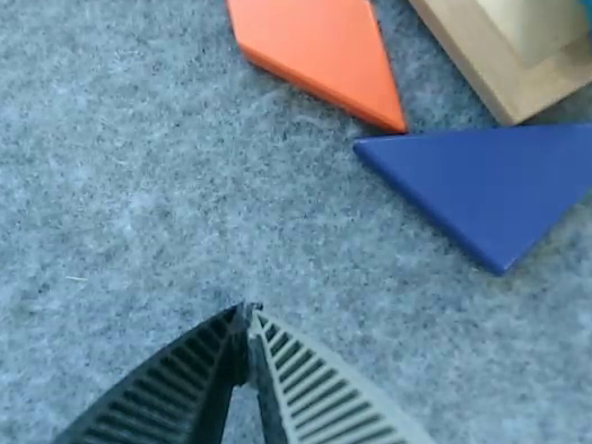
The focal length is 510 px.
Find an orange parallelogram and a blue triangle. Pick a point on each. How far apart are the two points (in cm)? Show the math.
Orange parallelogram: pixel (303, 27), depth ≈ 13.1 cm
Blue triangle: pixel (496, 188), depth ≈ 12.0 cm
Gap in the image plane ≈ 6.1 cm
Depth gap = 13.1 - 12.0 = 1.1 cm
Straight-line distance = √(gap in the image plane² + depth gap²) = √(6.1² + 1.1²) = 6.2 cm
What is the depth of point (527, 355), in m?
0.124
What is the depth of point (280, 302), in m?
0.136
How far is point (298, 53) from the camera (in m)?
0.131
